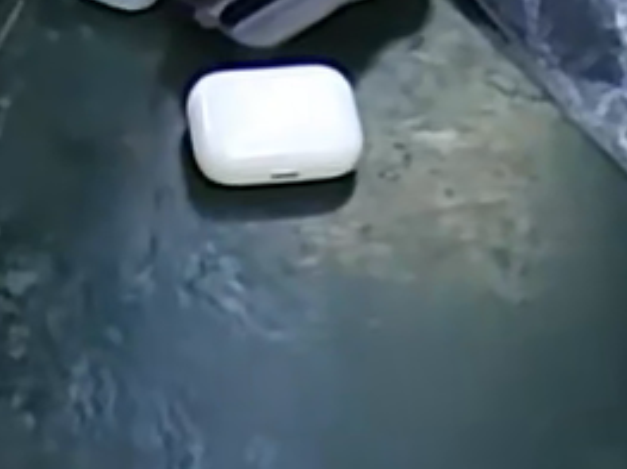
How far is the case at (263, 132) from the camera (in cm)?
50.0
